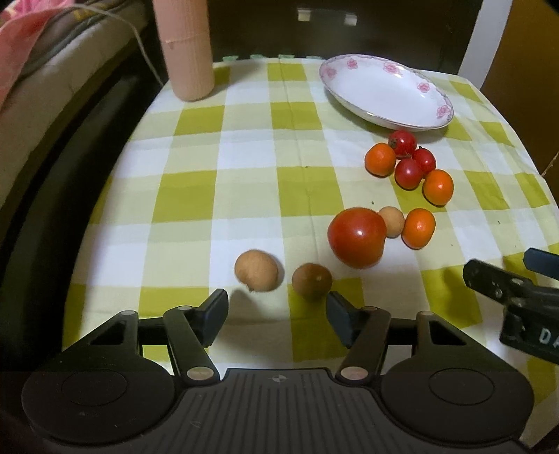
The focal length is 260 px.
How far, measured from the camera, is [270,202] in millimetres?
218

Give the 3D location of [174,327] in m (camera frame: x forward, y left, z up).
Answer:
(0.085, 0.038, -0.033)

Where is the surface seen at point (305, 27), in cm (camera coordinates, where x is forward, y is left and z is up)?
(31.4, -4.4, 32.8)

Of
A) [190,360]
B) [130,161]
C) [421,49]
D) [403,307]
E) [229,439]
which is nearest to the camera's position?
[229,439]

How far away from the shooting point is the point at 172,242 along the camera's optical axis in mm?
196

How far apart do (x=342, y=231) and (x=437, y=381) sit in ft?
0.417

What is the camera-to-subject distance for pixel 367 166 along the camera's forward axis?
0.231 m

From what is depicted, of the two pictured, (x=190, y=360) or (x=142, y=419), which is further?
(x=190, y=360)

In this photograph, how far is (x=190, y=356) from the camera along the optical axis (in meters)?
0.068

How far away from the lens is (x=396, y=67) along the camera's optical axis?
307 millimetres

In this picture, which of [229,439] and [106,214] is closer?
[229,439]

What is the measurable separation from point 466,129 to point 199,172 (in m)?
0.365

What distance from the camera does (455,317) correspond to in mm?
169

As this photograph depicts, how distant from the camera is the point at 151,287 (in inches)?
6.93

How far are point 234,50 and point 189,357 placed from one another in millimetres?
446

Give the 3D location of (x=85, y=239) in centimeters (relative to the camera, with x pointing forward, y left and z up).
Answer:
(19.2, 17.6, -0.3)

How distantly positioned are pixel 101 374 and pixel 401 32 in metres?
0.516

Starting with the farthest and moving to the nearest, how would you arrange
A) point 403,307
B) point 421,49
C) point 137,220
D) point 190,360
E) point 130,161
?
point 421,49
point 130,161
point 137,220
point 403,307
point 190,360

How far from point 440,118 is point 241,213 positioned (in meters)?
0.272

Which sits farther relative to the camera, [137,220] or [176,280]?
[137,220]

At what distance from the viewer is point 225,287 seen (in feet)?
0.590

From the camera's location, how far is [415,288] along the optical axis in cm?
18.3

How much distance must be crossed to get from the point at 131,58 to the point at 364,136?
0.344 metres
